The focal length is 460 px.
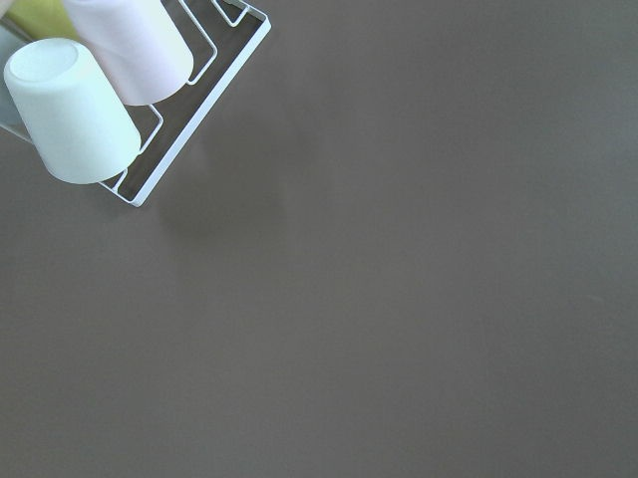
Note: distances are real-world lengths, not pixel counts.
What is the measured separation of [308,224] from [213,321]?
0.12 m

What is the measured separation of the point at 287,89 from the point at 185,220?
0.16 metres

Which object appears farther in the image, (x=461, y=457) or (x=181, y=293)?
(x=181, y=293)

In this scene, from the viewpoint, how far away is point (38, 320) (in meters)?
0.44

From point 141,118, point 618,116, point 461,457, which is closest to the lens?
point 461,457

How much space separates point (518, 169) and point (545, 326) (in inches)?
5.25

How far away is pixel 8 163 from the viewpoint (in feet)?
1.58

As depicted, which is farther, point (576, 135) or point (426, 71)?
point (426, 71)

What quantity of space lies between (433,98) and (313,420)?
0.30 metres

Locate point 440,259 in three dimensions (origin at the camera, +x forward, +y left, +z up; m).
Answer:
(0.395, -0.103, -0.015)

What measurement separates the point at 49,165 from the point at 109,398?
210 millimetres

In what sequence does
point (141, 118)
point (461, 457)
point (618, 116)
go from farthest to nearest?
point (141, 118)
point (618, 116)
point (461, 457)

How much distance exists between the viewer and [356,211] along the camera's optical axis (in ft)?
1.36

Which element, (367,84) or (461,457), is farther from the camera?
(367,84)

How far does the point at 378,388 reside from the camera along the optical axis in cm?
38.2

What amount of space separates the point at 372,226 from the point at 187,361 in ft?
0.67

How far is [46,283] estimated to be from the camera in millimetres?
448

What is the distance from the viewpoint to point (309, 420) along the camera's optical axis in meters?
0.39

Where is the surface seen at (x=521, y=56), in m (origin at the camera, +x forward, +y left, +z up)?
(0.419, -0.183, 0.168)

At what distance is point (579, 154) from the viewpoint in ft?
1.29

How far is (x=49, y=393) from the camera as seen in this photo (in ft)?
1.40

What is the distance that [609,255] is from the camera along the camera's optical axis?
0.38 metres

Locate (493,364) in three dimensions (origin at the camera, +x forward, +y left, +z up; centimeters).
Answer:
(37.2, -14.0, -9.9)
